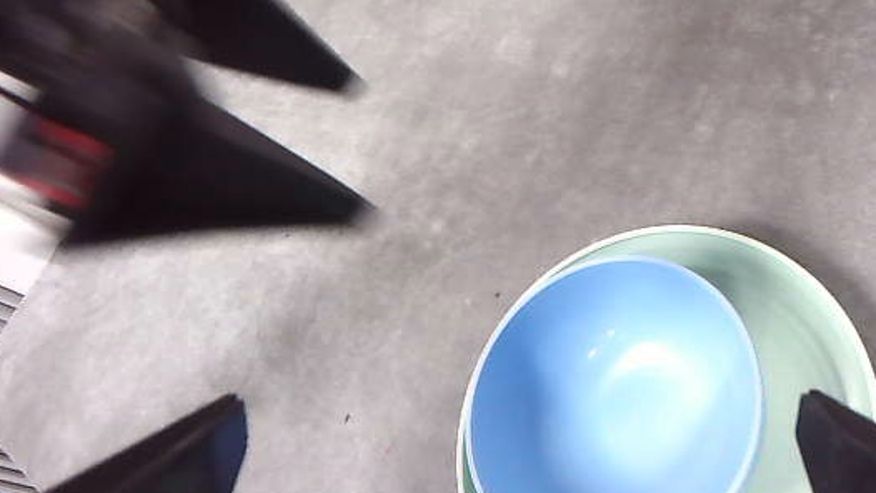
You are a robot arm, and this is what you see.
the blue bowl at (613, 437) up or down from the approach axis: down
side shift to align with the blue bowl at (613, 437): 4.5 centimetres right
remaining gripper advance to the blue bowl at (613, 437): 20.3 centimetres
